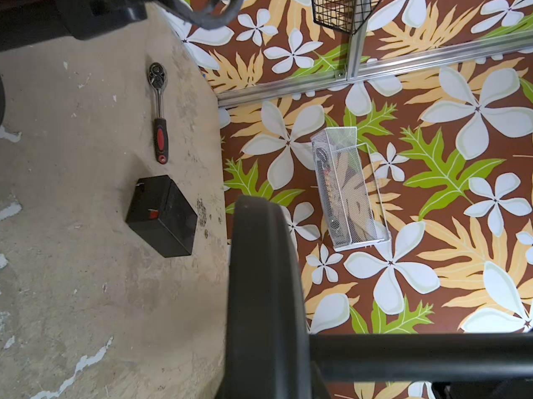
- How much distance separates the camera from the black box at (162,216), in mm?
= 358
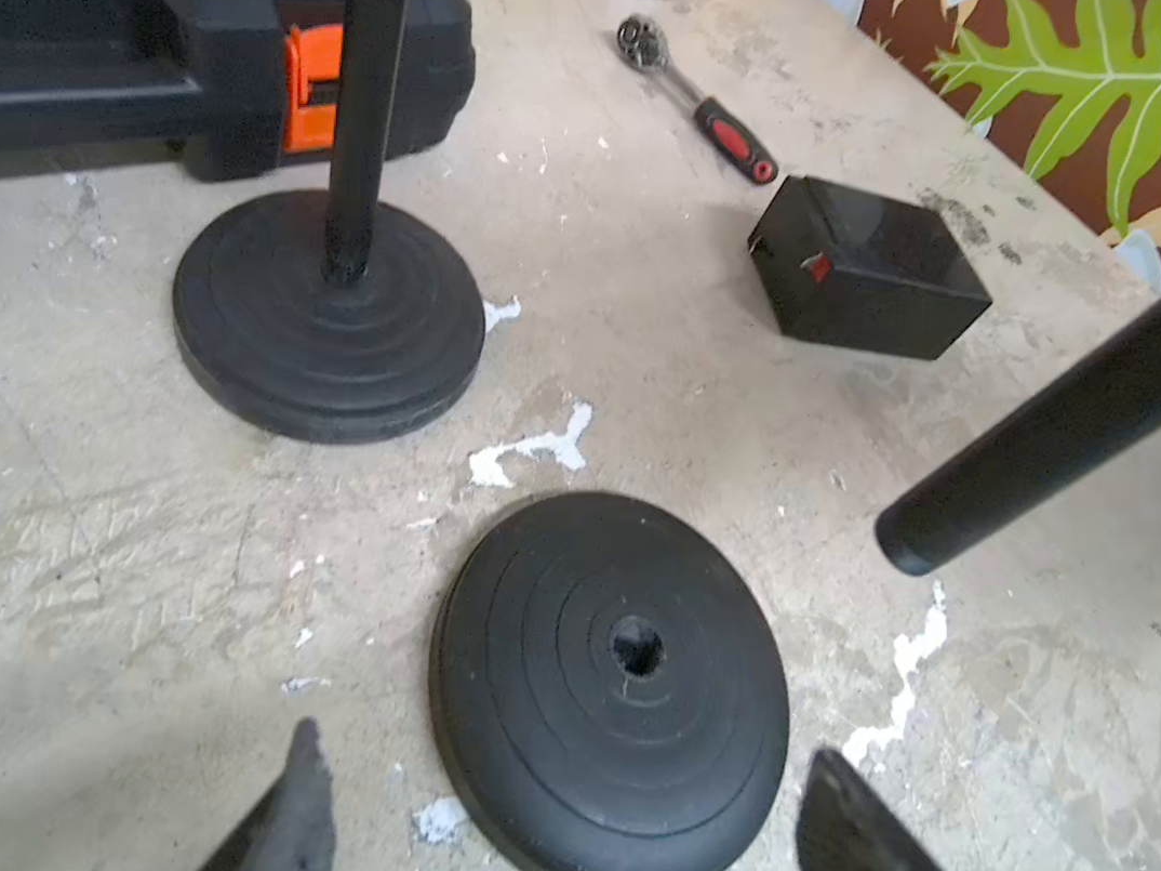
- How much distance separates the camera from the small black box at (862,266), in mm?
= 341
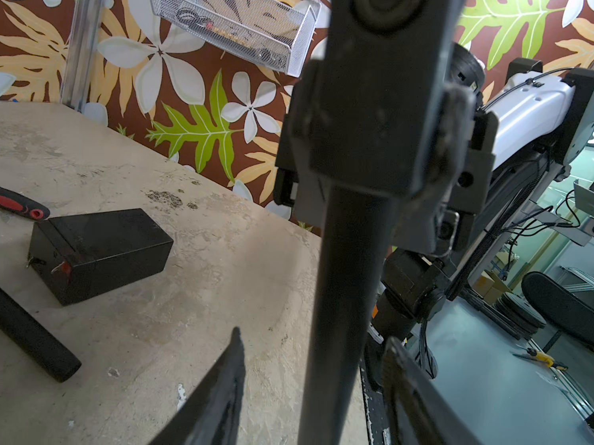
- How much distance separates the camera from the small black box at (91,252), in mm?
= 250
